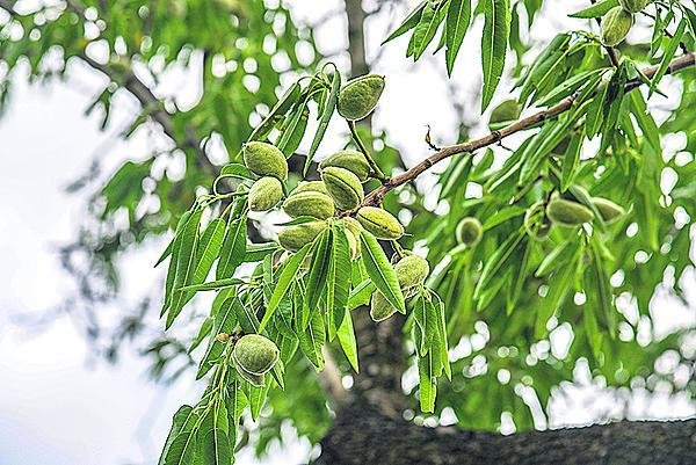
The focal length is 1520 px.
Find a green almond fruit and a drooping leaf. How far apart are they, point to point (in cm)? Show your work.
Green almond fruit: at (349, 162), depth ≈ 110.5 cm
Drooping leaf: at (381, 270), depth ≈ 104.5 cm
Gap across the image ≈ 8.0 cm
Depth gap = 110.5 − 104.5 = 6.0 cm
Straight-line distance = √(gap across the image² + depth gap²) = √(8.0² + 6.0²) = 10.0 cm
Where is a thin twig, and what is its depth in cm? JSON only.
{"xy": [506, 131], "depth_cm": 120.2}
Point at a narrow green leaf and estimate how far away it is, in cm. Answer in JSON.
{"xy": [185, 264], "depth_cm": 114.8}
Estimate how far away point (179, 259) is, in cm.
114.7
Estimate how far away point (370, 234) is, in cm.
105.6
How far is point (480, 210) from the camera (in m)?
1.662
